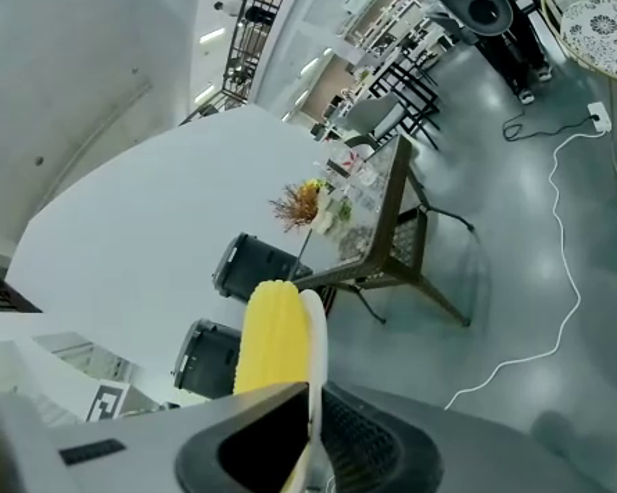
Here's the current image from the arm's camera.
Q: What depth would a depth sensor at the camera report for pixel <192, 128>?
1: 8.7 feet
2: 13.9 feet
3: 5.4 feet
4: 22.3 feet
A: 1
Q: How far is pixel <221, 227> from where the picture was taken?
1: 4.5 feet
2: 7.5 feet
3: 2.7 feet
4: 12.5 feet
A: 2
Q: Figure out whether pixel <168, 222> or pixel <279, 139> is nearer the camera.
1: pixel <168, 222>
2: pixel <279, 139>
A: 1
